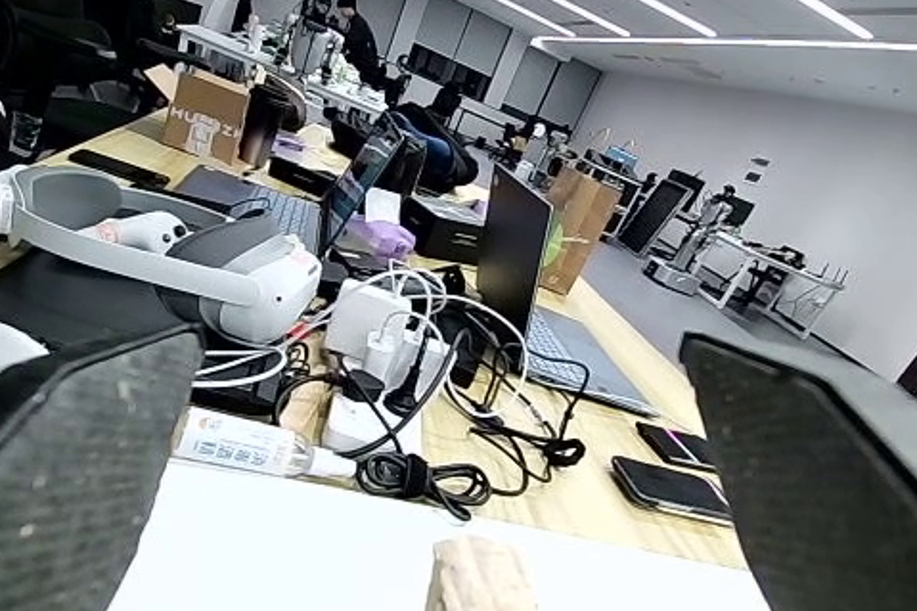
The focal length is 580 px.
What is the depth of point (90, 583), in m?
0.064
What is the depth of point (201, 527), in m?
0.382
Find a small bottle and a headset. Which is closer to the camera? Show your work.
Small bottle: at (226, 441), depth ≈ 42.7 cm
Headset: at (240, 278), depth ≈ 50.5 cm
Comparison: 42.7 < 50.5
Answer: small bottle
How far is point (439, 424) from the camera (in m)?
0.632
